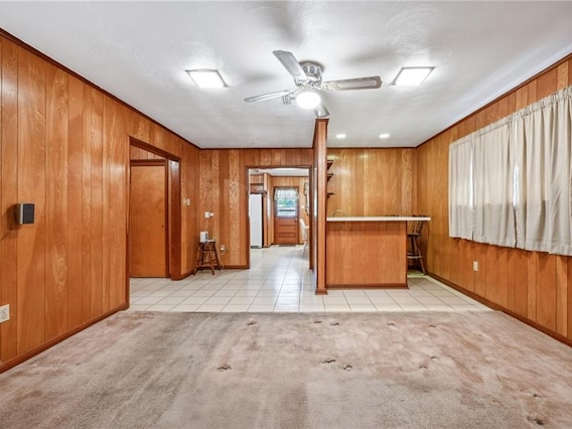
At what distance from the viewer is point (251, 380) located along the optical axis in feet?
6.04

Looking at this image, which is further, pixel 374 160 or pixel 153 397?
pixel 374 160

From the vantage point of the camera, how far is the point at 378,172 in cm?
542

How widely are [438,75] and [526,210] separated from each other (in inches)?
65.2

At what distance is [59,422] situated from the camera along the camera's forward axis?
1533 mm

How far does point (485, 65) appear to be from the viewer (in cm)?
234

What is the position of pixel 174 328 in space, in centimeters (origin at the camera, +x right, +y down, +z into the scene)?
(-112, 117, 272)

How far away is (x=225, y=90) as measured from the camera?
295 cm

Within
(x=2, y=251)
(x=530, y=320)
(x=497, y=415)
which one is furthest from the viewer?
(x=530, y=320)

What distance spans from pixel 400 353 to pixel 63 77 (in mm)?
3921

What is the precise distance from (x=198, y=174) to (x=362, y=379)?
4870 mm

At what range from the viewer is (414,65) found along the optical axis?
2.37 m

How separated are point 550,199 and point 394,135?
2.70 metres

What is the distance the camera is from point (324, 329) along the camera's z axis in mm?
2593

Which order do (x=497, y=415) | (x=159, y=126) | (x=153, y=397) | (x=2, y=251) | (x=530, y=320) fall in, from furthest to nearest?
1. (x=159, y=126)
2. (x=530, y=320)
3. (x=2, y=251)
4. (x=153, y=397)
5. (x=497, y=415)

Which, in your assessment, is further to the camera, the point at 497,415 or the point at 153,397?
the point at 153,397

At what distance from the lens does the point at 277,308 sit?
324cm

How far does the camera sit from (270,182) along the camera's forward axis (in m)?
9.39

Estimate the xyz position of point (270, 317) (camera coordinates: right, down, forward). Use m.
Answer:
(-0.16, 1.16, 2.94)

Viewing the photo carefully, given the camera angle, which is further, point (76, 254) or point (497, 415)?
point (76, 254)

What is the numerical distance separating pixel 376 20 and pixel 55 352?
3.65m

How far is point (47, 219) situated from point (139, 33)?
5.79 feet

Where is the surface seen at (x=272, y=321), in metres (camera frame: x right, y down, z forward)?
(-0.13, 1.16, 2.83)
